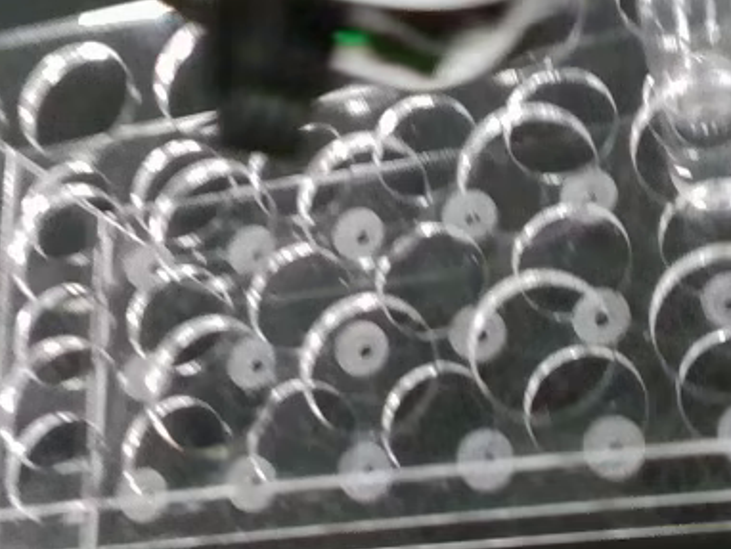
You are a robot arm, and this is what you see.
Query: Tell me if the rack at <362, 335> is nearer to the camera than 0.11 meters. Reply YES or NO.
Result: NO
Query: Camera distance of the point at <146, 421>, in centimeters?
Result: Approximately 25.4 centimeters.
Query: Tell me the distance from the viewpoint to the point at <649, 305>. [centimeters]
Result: It's roughly 22.3 centimeters from the lens.
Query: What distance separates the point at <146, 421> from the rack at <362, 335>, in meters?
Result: Approximately 0.052 meters.
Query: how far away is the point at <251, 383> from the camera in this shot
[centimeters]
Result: 24.7 centimeters from the camera.
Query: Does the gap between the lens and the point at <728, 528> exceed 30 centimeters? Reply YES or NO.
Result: NO
